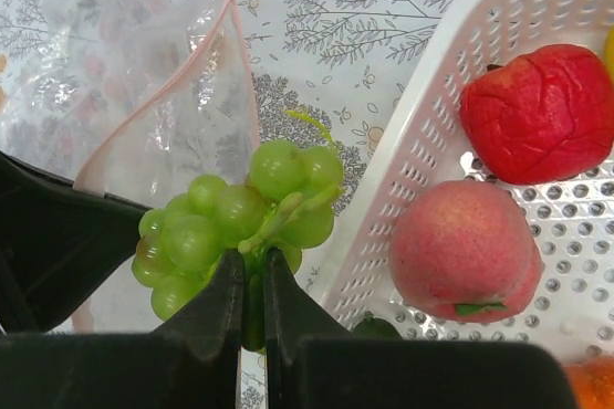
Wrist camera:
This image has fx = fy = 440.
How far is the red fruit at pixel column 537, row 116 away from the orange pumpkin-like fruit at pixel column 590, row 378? 129 millimetres
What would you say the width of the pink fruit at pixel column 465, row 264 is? 73 millimetres
